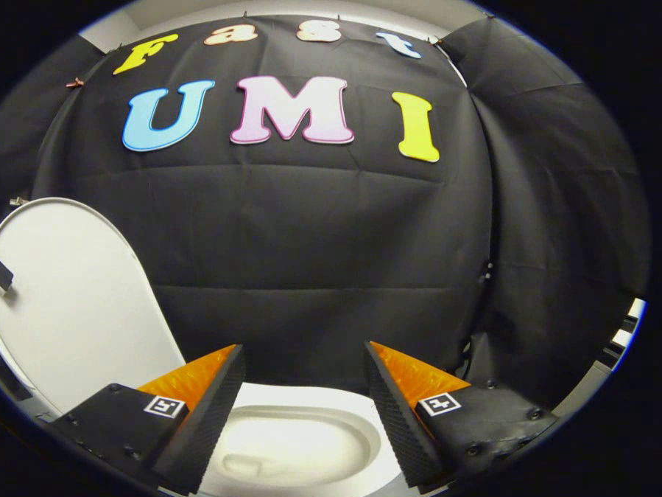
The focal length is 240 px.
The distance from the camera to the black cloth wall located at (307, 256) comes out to 66 centimetres.
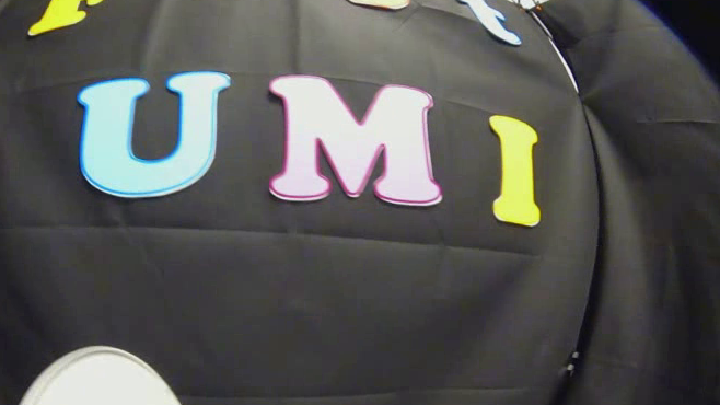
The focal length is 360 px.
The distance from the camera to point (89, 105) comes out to 60 centimetres.
